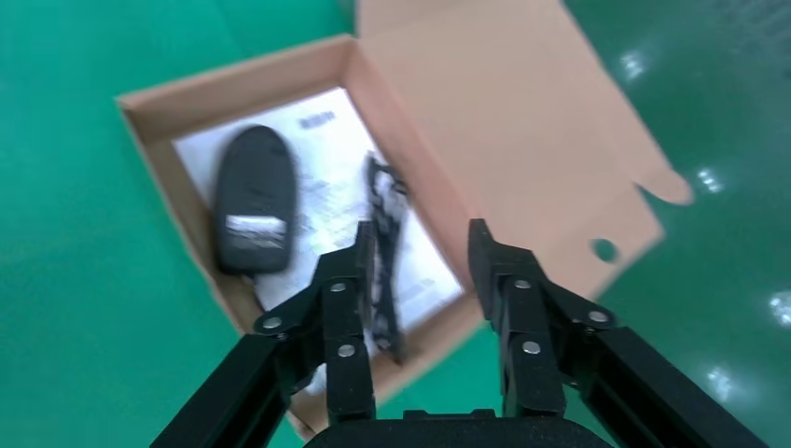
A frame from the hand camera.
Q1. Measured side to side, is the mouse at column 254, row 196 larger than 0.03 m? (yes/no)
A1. yes

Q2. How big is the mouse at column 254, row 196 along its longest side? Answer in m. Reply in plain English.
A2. That's around 0.113 m.

